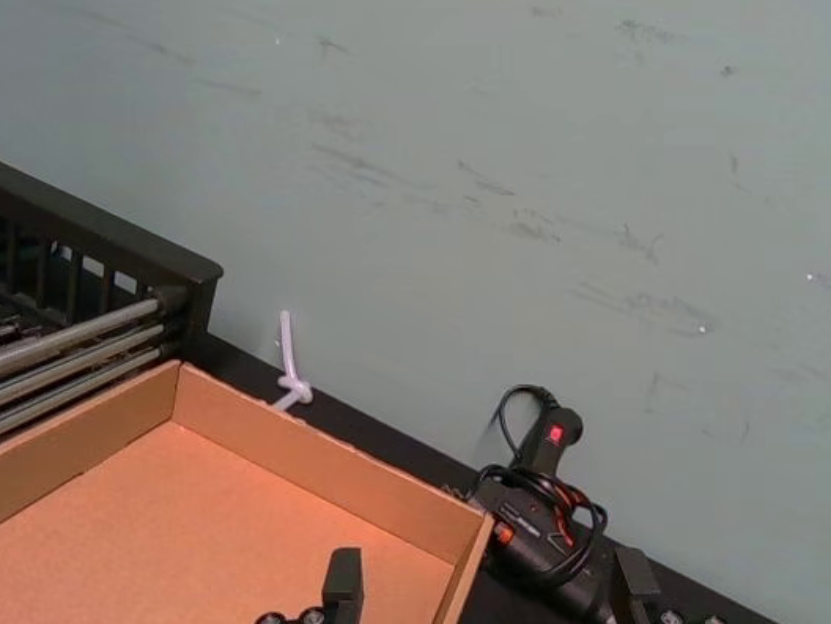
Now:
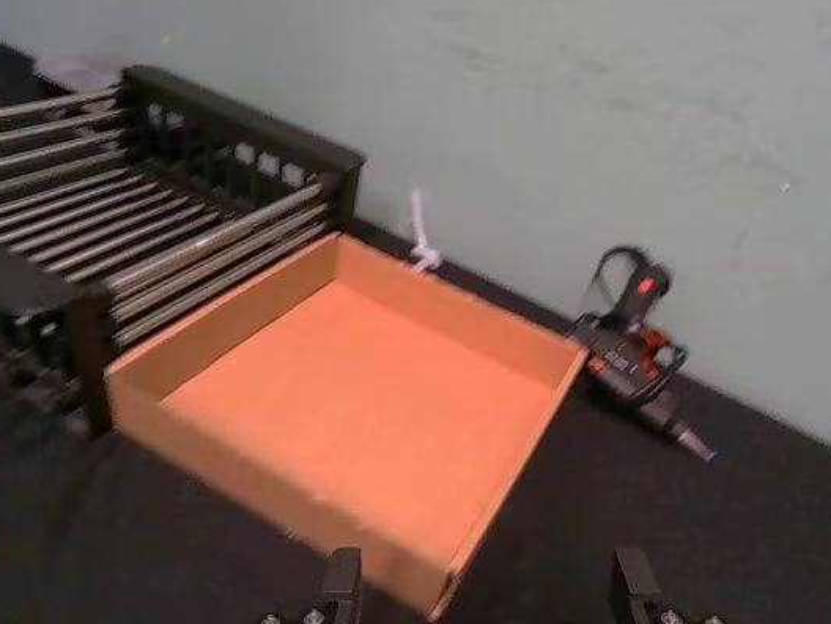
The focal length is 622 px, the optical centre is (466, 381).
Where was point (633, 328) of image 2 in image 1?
[544, 486]
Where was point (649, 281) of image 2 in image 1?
[559, 429]
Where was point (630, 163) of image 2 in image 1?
[535, 295]
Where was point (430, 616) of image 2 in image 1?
out of view
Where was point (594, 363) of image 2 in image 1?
[501, 531]
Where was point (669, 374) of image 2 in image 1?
[591, 543]
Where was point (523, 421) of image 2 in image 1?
[416, 612]
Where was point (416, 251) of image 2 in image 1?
[283, 381]
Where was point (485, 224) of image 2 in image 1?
[367, 354]
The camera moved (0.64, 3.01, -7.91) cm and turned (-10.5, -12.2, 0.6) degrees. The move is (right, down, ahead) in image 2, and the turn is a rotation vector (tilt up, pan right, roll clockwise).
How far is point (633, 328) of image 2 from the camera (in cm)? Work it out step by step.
In image 1: (544, 486)
Lens distortion: small
Corrected for the turn = (544, 486) rotated by (10.5, 12.2, -0.6) degrees = (683, 371)
Disparity in x = 683 - 633 = 50 px
Pixels from centre = 683 - 466 = 217 px
Depth = (focal length * move right - pixels from centre * move ahead) / disparity = (622 * 0.64 - 217 * (-7.91)) / 50 = (398.08 - (-1716.47)) / 50 = 2114.55 / 50 = 42.3 cm
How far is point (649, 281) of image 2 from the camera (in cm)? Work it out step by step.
In image 1: (559, 429)
Lens distortion: small
Corrected for the turn = (559, 429) rotated by (10.5, 12.2, -0.6) degrees = (702, 312)
Disparity in x = 702 - 649 = 53 px
Pixels from centre = 702 - 466 = 236 px
Depth = (focal length * move right - pixels from centre * move ahead) / disparity = (622 * 0.64 - 236 * (-7.91)) / 53 = (398.08 - (-1866.76)) / 53 = 2264.84 / 53 = 42.7 cm
